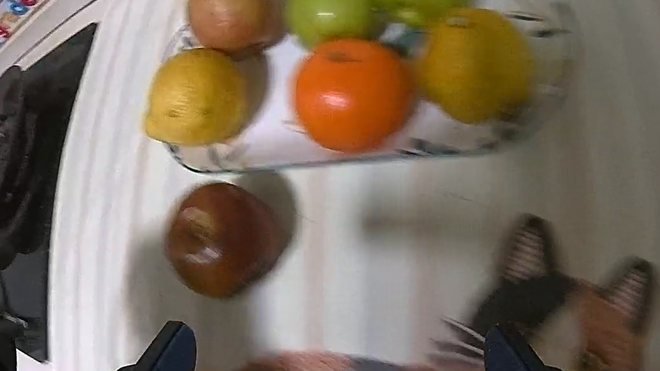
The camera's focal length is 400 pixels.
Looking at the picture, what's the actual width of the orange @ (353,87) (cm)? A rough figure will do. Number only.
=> 6
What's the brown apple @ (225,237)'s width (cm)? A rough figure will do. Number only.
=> 6
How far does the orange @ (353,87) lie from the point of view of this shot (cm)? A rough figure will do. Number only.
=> 18
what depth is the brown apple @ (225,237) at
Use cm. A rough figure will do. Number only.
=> 19
